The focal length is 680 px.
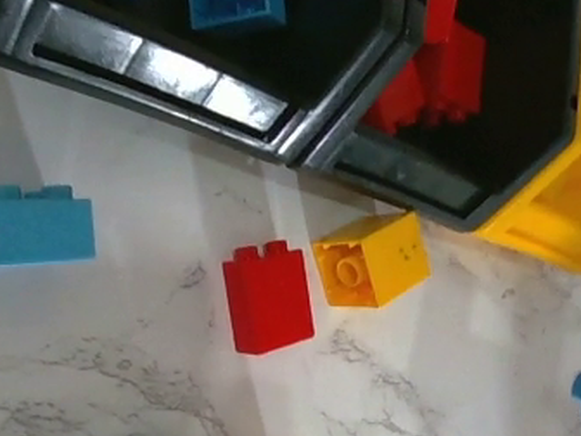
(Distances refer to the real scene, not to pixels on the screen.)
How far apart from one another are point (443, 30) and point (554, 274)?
0.682 ft

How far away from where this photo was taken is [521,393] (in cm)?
41.6

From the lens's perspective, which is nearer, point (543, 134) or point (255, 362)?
point (255, 362)

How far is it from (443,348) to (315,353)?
96 mm

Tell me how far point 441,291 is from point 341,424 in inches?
3.90

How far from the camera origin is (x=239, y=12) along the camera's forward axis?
0.853 ft

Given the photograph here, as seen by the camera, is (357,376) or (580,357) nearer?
(357,376)

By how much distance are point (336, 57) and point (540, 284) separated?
0.261 meters

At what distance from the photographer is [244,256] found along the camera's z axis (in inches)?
10.73

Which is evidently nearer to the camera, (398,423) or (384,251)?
(384,251)

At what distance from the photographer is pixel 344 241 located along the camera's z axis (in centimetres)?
29.3

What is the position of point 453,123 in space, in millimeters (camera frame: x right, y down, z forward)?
(82, -46, 349)

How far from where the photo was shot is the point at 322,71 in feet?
0.815

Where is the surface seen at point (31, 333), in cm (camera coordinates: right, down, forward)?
(-8.8, 3.9, 22.3)

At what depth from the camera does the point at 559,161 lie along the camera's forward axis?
1.049 feet

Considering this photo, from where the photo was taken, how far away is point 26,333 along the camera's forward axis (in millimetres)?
222

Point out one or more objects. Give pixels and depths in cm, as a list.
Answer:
- yellow brick (372,260): 29.0 cm
- blue brick (28,224): 19.5 cm
- red brick (268,298): 27.2 cm

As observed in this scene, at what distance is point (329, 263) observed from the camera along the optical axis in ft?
1.021
